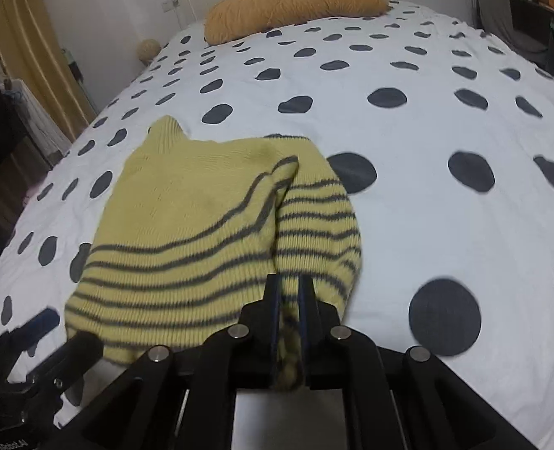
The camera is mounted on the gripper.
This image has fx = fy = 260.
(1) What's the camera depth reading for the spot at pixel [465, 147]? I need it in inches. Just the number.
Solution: 9.3
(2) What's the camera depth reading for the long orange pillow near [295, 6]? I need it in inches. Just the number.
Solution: 30.1
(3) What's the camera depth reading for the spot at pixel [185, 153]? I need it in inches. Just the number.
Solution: 11.4
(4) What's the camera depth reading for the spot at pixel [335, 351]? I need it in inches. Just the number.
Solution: 3.0
